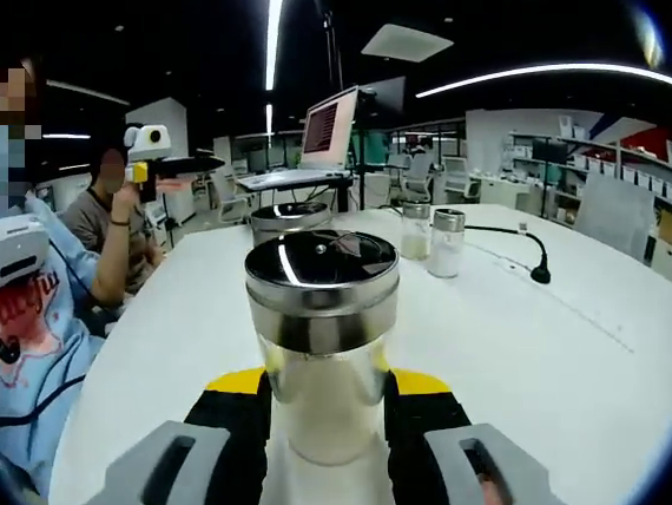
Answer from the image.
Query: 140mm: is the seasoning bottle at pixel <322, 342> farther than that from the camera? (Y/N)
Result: N.
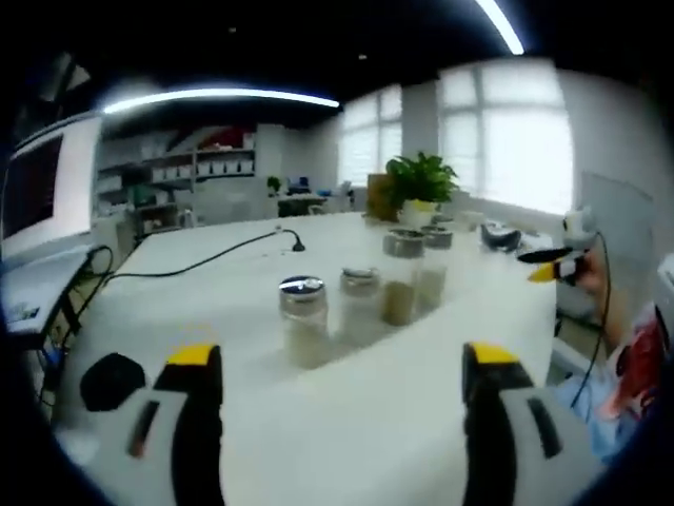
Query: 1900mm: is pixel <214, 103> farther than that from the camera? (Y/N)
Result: Y.
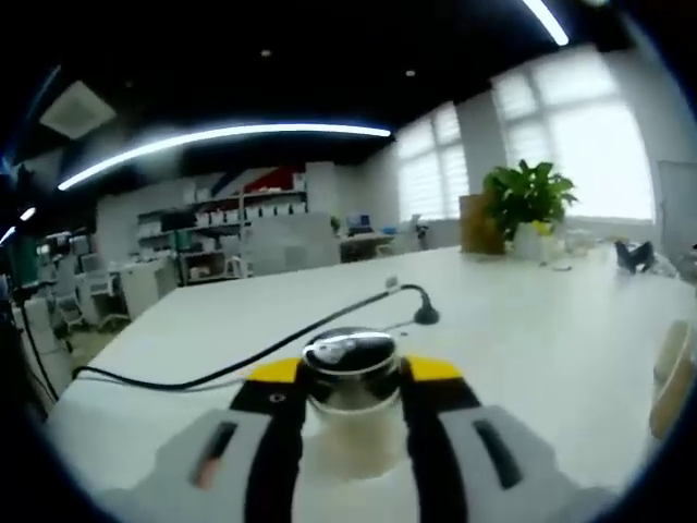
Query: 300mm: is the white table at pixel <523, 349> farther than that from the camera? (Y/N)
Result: N.
